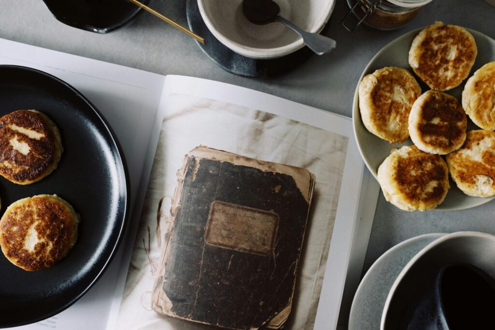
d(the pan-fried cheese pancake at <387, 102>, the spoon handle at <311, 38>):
10.1 centimetres
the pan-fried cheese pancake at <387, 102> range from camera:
49.1 centimetres
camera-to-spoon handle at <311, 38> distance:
45.2 centimetres
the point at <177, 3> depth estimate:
52.8 centimetres
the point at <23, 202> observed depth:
50.5 centimetres
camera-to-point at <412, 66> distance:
49.8 centimetres
